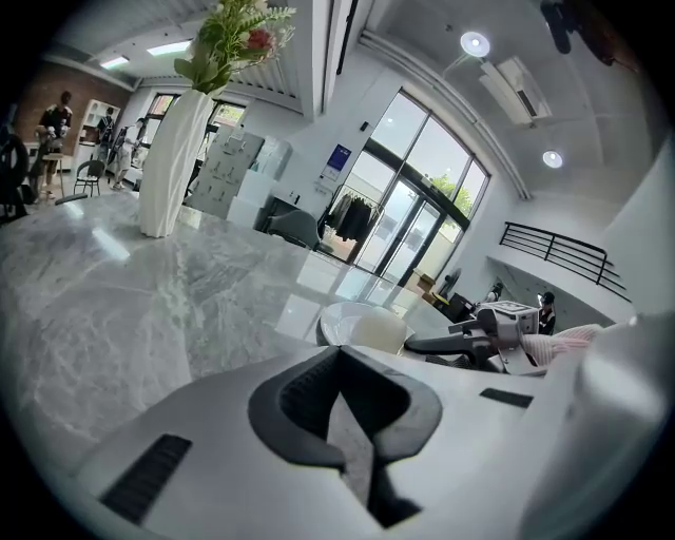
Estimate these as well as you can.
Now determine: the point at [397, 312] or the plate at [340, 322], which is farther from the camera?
It would be the point at [397, 312].

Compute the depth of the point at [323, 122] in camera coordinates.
Maybe 2.31m.

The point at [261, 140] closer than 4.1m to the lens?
Yes.

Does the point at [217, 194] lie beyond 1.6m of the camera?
Yes.

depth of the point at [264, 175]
2.15m.

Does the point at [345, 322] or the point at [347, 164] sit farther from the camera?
The point at [347, 164] is deeper.

